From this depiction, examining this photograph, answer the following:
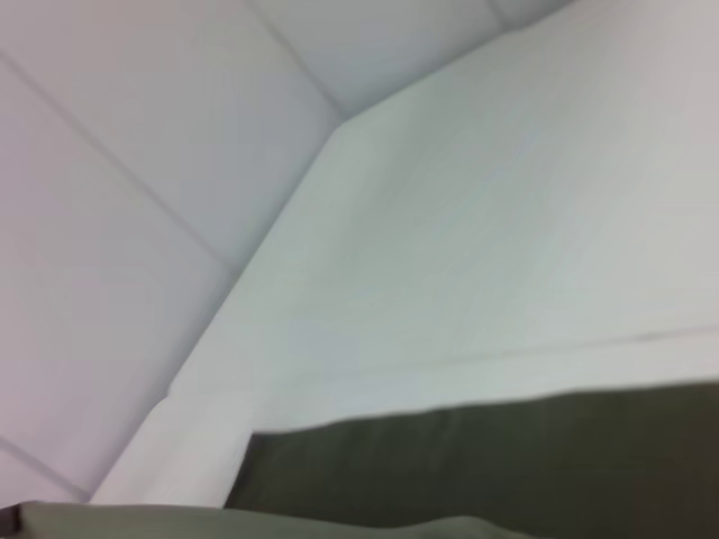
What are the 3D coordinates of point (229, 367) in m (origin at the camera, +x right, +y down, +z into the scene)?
(-0.171, 0.121, 0.856)

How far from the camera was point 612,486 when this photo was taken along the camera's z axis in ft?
1.241

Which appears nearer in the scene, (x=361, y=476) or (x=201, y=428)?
(x=361, y=476)

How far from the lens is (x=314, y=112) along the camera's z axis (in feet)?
3.977

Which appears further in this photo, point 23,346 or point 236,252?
point 236,252

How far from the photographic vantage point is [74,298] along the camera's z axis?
2.962 ft

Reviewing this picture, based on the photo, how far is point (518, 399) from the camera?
0.472 m

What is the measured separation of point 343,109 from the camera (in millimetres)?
1230

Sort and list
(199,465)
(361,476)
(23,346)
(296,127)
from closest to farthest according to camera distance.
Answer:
(361,476), (199,465), (23,346), (296,127)

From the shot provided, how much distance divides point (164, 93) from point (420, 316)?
0.605 meters

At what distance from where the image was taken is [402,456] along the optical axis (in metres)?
0.514

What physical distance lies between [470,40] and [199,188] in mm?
462

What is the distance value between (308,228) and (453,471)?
0.586 meters

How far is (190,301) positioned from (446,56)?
21.24 inches

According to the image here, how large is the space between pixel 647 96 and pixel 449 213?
0.718ft

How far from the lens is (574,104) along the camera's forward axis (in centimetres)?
69.9

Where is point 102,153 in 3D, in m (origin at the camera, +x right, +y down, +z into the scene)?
(-0.363, -0.163, 0.946)

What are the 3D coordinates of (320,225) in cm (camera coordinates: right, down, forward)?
(-6.5, -6.7, 97.4)

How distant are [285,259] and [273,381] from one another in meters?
0.266

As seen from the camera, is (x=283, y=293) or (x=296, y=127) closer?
(x=283, y=293)

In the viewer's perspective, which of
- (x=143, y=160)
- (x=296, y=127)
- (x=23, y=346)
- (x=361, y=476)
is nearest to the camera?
(x=361, y=476)

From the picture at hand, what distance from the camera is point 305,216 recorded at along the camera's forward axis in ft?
3.436

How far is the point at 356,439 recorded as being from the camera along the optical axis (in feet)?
1.864
